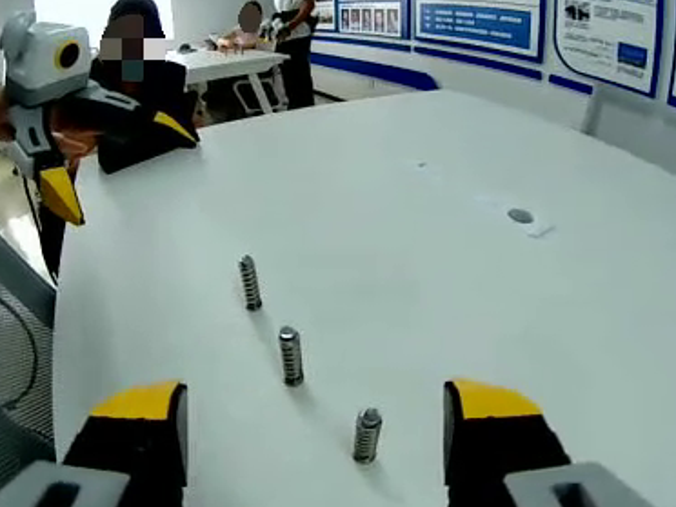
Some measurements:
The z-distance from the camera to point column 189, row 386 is 28.7 centimeters.
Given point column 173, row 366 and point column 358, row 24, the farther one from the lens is point column 358, row 24.
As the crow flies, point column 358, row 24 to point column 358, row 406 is 366.3 centimeters.
